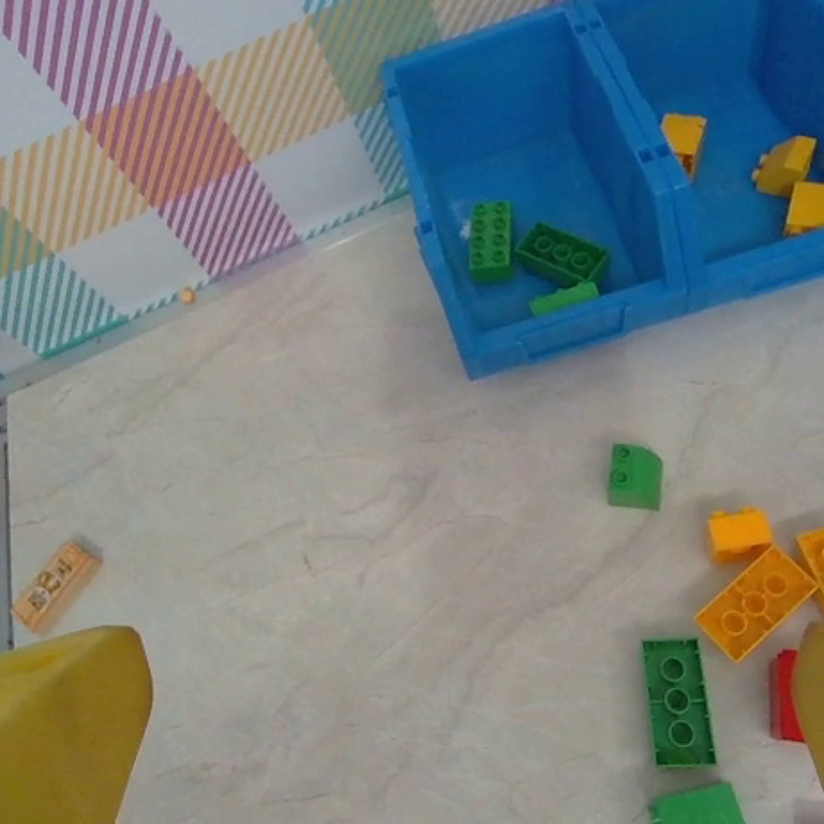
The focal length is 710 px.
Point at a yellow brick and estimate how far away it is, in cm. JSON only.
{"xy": [737, 536], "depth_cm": 39.5}
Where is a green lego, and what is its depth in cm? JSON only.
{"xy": [550, 251], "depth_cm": 52.2}
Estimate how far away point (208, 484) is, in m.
0.524
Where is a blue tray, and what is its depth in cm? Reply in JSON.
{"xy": [534, 111], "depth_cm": 57.1}
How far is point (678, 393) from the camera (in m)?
0.475
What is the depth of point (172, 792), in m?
0.427
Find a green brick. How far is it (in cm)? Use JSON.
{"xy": [491, 223], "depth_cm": 54.6}
